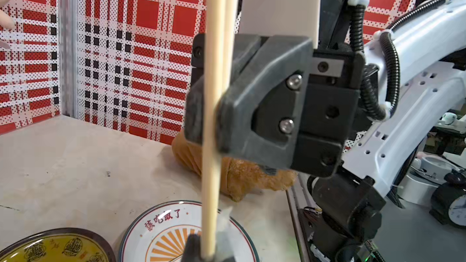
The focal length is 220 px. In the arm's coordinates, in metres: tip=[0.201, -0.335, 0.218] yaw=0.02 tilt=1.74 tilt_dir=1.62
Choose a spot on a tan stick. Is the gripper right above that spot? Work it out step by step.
Tan stick: at (218, 40)
Going straight down, the gripper lands at: (205, 245)
Gap right in the picture ≈ -0.011 m, ignoring height (the point only appears right of the landing spot because of the viewpoint)
Gap up in the picture ≈ -0.019 m, ignoring height (the point only appears above the landing spot because of the viewpoint)
Picture right, in the arm's axes = (cos(yaw), sin(yaw)) = (cos(0.02), sin(0.02)) = (1.000, 0.020)
Picture up, in the arm's axes = (-sin(yaw), cos(yaw)) = (-0.020, 1.000)
Move = gap right · picture right + gap up · picture up = -0.011 · (1.000, 0.020) + (-0.019) · (-0.020, 1.000) = (-0.011, -0.019) m
New position = tip + move = (0.201, -0.335) + (-0.011, -0.019) = (0.190, -0.354) m
Length of the move = √((-0.011)² + (-0.019)²) = 0.022 m
Lined up (within 0.02 m)? 0.022 ≥ 0.02, so no
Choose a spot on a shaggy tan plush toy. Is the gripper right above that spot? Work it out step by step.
Shaggy tan plush toy: at (244, 176)
Going straight down, the gripper lands at: (205, 245)
Gap right in the picture ≈ 0.105 m
Gap up in the picture ≈ 0.313 m
Picture right, in the arm's axes = (cos(yaw), sin(yaw)) = (cos(0.02), sin(0.02)) = (1.000, 0.020)
Picture up, in the arm's axes = (-sin(yaw), cos(yaw)) = (-0.020, 1.000)
Move = gap right · picture right + gap up · picture up = 0.105 · (1.000, 0.020) + 0.313 · (-0.020, 1.000) = (0.099, 0.315) m
New position = tip + move = (0.201, -0.335) + (0.099, 0.315) = (0.300, -0.020) m
Length of the move = √(0.099² + 0.315²) = 0.330 m
Lined up (within 0.02 m)? 0.330 ≥ 0.02, so no
